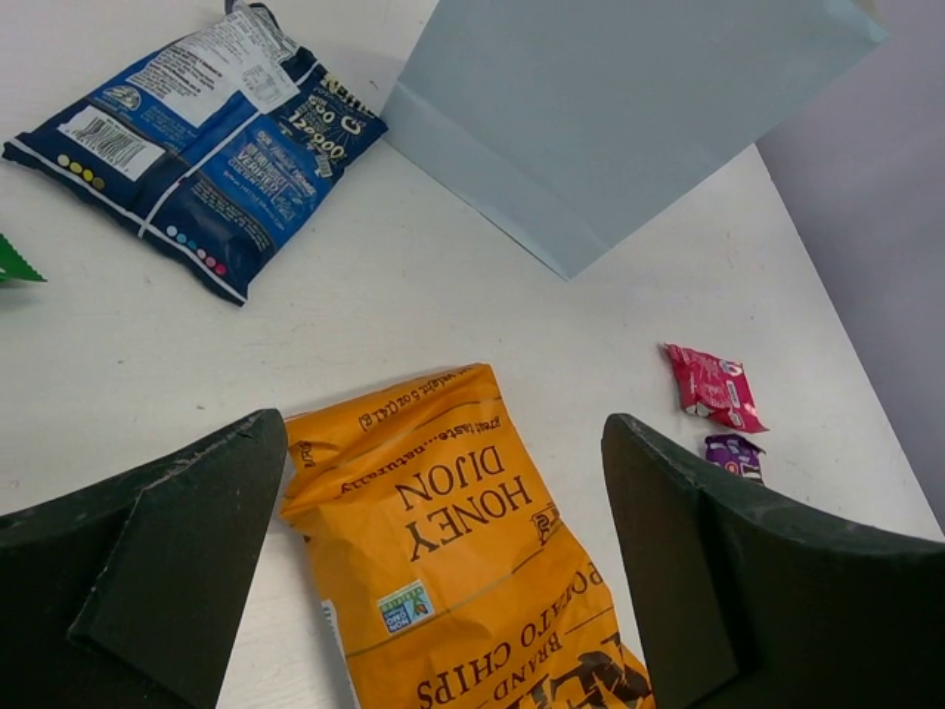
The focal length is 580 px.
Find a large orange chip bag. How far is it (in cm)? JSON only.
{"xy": [467, 601], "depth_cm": 29.0}
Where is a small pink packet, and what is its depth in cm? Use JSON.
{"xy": [713, 384], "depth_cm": 52.7}
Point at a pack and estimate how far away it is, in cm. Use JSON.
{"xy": [211, 148], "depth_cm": 34.5}
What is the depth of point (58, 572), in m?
0.068
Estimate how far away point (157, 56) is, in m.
0.348
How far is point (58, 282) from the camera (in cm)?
31.0
